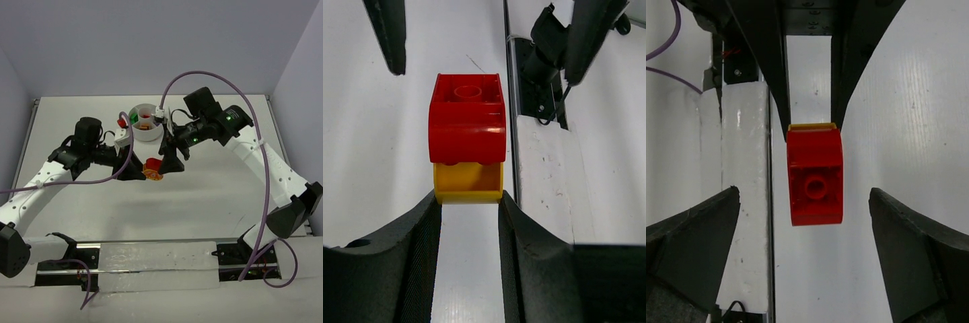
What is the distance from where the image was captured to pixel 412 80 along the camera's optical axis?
17.82 inches

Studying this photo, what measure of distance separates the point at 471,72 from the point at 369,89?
0.622ft

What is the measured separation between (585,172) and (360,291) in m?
0.501

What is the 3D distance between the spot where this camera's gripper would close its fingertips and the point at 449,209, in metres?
0.244

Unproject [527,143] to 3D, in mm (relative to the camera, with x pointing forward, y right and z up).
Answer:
(473, 76, 33)

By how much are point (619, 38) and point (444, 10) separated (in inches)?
19.49

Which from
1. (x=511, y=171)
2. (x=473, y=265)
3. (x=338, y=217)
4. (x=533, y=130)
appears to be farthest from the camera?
(x=533, y=130)

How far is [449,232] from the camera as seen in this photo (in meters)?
0.370

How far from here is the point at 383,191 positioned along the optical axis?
363 millimetres

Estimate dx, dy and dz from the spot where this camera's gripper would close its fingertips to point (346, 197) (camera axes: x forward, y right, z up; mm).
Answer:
(196, -176, -29)

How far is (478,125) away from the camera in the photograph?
0.107 metres

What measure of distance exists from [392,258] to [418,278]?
31 mm

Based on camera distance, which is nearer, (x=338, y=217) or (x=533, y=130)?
(x=338, y=217)

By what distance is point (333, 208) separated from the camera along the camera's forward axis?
33.5 centimetres

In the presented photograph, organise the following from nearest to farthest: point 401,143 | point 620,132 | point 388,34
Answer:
point 388,34 < point 401,143 < point 620,132

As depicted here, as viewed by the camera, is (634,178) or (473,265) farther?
(634,178)

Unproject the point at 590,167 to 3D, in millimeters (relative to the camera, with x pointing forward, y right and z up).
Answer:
(514, 206, -13)

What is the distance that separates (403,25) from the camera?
11.5cm

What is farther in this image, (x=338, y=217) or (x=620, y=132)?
(x=620, y=132)

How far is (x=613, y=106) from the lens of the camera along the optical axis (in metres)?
0.605

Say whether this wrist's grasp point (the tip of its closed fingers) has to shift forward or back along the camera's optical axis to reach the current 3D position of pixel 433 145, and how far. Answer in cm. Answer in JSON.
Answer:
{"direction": "back", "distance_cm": 4.2}

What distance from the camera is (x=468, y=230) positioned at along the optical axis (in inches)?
14.96

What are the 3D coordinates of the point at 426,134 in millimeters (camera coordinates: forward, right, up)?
(421, -92, 43)

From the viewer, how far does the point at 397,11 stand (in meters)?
0.108

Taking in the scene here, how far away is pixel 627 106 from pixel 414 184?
20.66 inches

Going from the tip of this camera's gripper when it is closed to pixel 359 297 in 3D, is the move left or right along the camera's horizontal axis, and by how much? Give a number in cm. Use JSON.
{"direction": "left", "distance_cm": 1.8}
